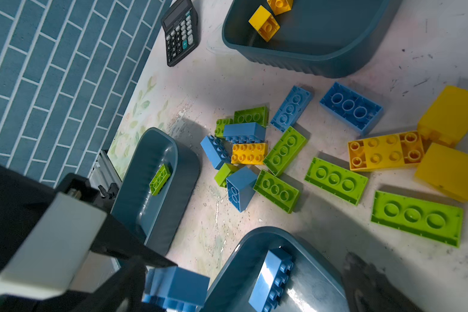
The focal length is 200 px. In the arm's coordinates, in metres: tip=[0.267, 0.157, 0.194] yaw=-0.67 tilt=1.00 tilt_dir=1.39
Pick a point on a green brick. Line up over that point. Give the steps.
Green brick: at (432, 220)
Spot straight below the gripper: (332, 244)
Offset right in the image ≈ 0.092 m
Offset up in the image ≈ 0.021 m
Image right, in the arm's axes = (cos(yaw), sin(yaw)) = (cos(-0.67), sin(-0.67)) = (0.784, -0.621)
Image up, in the arm's axes = (-sin(yaw), cos(yaw)) = (0.621, 0.784)
Move = offset right * image right + offset up * image up = 0.092 * (0.784, -0.621) + 0.021 * (0.621, 0.784) = (0.085, -0.041) m
New position = tip + move = (0.267, 0.157) + (0.085, -0.041) = (0.352, 0.116) m
Distance to move = sqrt(0.085^2 + (-0.041)^2) = 0.094 m
Lined up before the move (within 0.02 m)? 0.094 >= 0.02, so no
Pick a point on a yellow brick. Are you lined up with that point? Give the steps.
Yellow brick: at (454, 171)
Spot straight below the gripper: (332, 244)
Offset right in the image ≈ 0.113 m
Offset up in the image ≈ 0.056 m
Image right, in the arm's axes = (cos(yaw), sin(yaw)) = (cos(-0.67), sin(-0.67)) = (0.784, -0.621)
Image up, in the arm's axes = (-sin(yaw), cos(yaw)) = (0.621, 0.784)
Move = offset right * image right + offset up * image up = 0.113 * (0.784, -0.621) + 0.056 * (0.621, 0.784) = (0.123, -0.026) m
New position = tip + move = (0.267, 0.157) + (0.123, -0.026) = (0.390, 0.131) m
Distance to move = sqrt(0.123^2 + (-0.026)^2) = 0.126 m
Lined up (within 0.02 m)? 0.126 >= 0.02, so no
